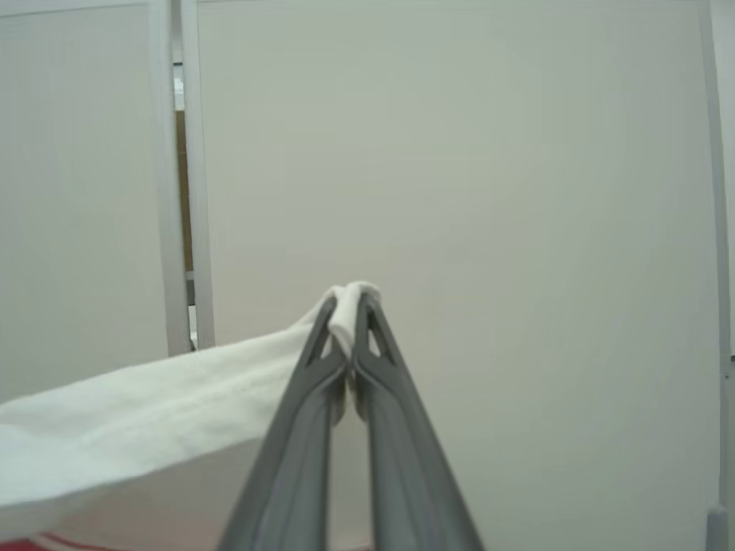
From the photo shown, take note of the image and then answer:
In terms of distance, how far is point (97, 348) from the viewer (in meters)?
0.660

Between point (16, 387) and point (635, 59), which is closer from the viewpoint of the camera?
point (16, 387)

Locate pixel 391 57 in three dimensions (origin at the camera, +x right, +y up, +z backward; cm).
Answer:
(4.5, 40.8, -74.1)

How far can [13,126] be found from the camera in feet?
2.171

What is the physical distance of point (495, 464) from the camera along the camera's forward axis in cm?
74.7

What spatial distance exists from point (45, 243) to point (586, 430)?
1066mm

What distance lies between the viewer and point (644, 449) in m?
0.785

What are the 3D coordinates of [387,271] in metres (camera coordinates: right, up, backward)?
(0.035, 0.007, -0.733)

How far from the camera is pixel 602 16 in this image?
0.794 m

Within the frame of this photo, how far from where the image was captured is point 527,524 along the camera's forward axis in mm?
751

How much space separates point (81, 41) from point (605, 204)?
104.0 cm

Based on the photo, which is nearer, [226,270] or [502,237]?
[226,270]

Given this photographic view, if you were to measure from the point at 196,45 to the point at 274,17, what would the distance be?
0.500 ft

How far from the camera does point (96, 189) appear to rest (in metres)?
0.676

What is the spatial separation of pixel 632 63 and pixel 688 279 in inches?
17.31

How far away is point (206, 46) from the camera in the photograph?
700 mm

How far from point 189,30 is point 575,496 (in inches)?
44.66

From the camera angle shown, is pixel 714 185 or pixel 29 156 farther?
pixel 714 185

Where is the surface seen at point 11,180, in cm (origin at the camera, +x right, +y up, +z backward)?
(-65.5, 17.7, -65.7)

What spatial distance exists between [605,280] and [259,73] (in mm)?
762

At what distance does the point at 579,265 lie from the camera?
2.556 feet
